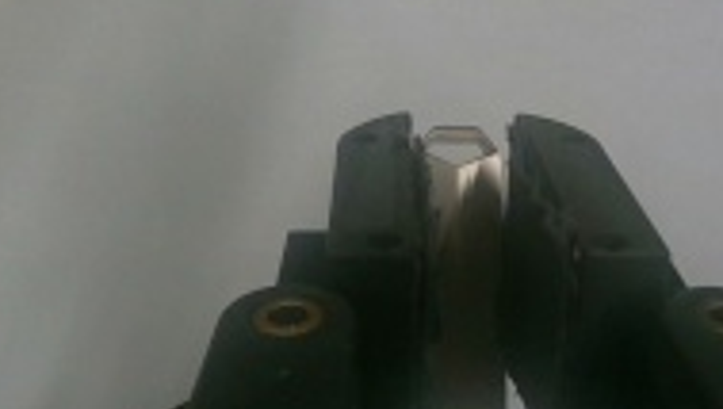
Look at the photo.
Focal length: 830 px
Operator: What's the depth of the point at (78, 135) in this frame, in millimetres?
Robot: 223 mm from the camera.
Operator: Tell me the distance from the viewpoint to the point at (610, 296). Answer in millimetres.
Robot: About 75 mm.
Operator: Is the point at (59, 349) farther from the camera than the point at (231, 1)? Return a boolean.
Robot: False
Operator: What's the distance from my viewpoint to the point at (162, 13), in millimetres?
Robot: Around 235 mm.
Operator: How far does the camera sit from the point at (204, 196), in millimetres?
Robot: Approximately 214 mm.
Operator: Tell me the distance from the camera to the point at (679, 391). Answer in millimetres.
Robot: Close to 67 mm.
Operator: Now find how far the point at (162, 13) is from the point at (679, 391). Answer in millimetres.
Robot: The distance is about 200 mm.
